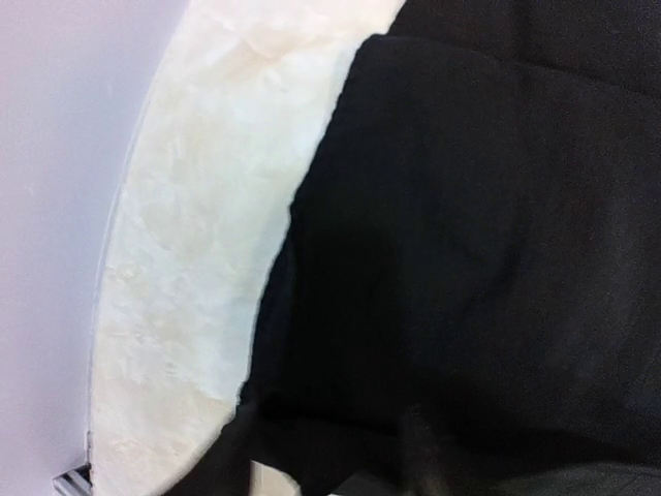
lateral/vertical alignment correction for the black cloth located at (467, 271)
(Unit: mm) 57 millimetres to the right, then 18 millimetres up
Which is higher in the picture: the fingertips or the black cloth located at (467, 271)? the black cloth located at (467, 271)
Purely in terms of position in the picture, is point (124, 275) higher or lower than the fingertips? higher
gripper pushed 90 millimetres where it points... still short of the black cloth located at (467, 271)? no
